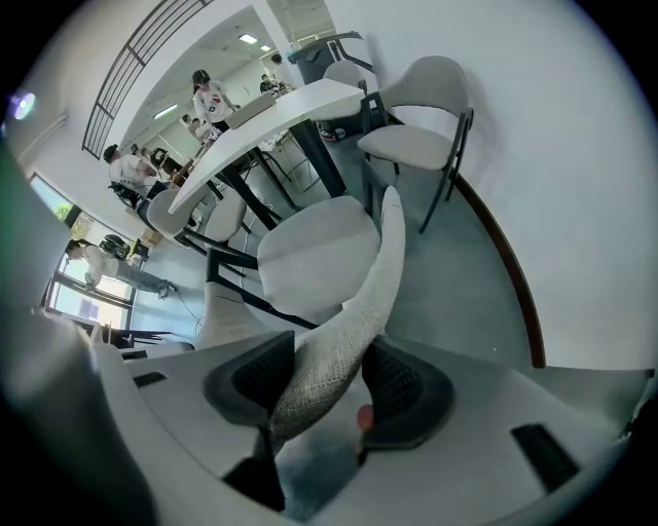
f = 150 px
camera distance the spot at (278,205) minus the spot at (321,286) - 91.4 centimetres
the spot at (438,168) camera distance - 46.9 centimetres
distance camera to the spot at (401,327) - 69.3 centimetres
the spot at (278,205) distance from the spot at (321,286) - 116.0 centimetres
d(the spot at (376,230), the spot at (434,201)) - 45.4 centimetres
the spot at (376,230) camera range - 43.3 centimetres
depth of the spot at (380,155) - 57.4 centimetres
